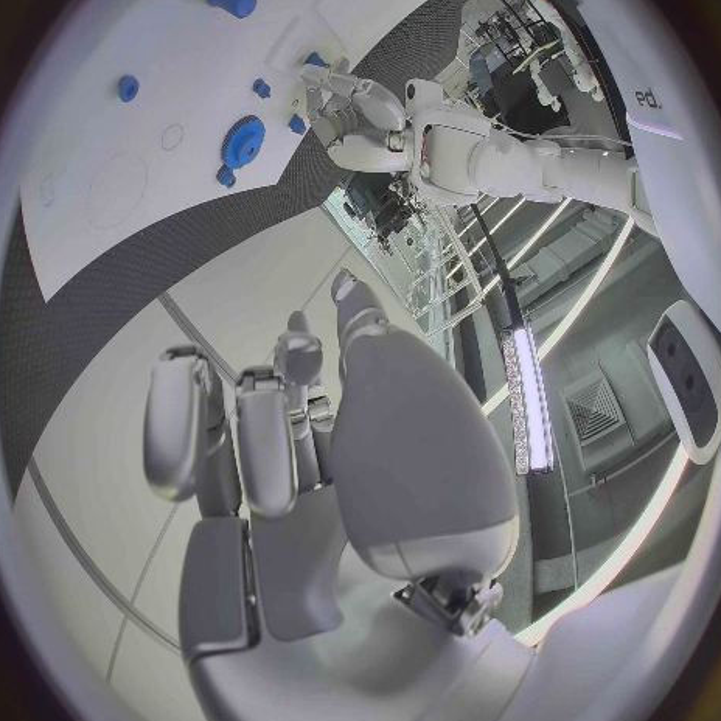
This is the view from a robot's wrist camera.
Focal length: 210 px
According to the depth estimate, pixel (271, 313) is 38.9 inches from the camera.
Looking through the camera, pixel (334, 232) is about 52.8 inches away.
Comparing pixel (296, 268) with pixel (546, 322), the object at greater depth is pixel (546, 322).
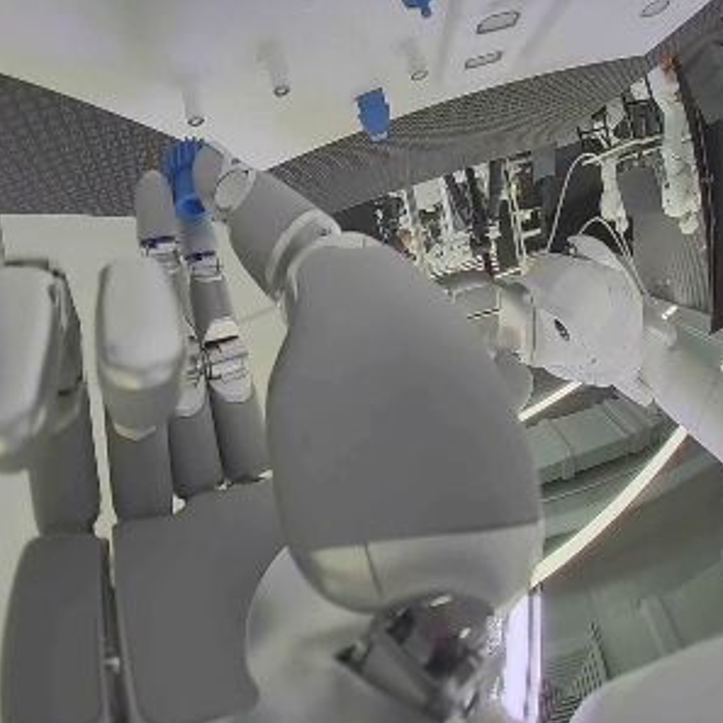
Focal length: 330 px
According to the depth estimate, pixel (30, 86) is 2.7 inches from the camera.
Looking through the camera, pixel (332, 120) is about 8.5 inches away.
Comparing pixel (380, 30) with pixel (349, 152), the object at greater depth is pixel (349, 152).
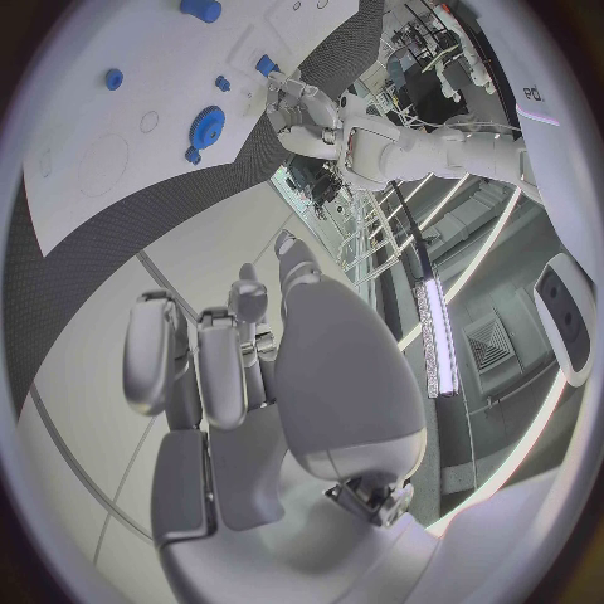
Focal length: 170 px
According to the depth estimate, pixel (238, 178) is 18.3 inches from the camera.
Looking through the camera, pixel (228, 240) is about 39.8 inches away.
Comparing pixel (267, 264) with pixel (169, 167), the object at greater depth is pixel (267, 264).
